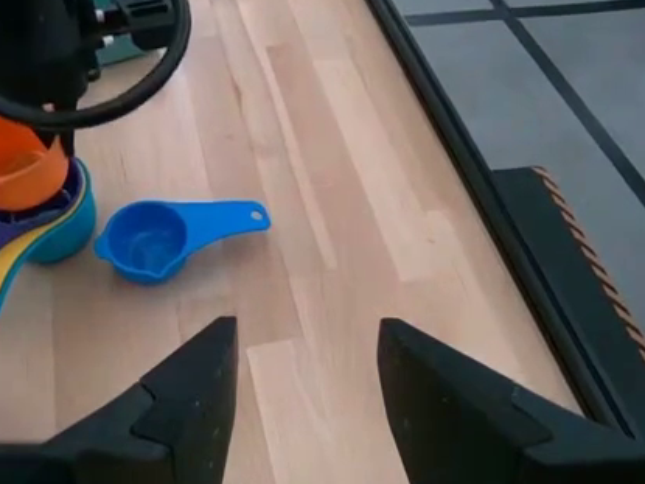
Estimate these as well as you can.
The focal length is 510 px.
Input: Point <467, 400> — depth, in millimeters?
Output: 68 mm
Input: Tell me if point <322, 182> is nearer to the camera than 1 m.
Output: Yes
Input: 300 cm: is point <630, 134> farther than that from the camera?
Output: No
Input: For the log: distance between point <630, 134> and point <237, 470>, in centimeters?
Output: 206.3 cm
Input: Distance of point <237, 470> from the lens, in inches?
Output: 13.1 in
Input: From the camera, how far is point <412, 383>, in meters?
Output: 0.084 m
